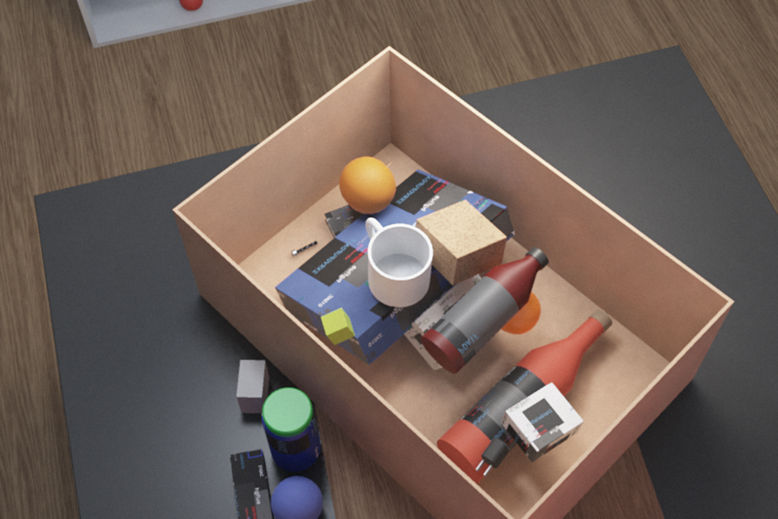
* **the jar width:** 0.2 feet
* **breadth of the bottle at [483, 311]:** 0.2 feet
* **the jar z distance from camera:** 4.4 feet
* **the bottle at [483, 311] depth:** 4.5 feet
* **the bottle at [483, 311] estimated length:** 0.7 feet
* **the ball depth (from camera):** 4.5 feet
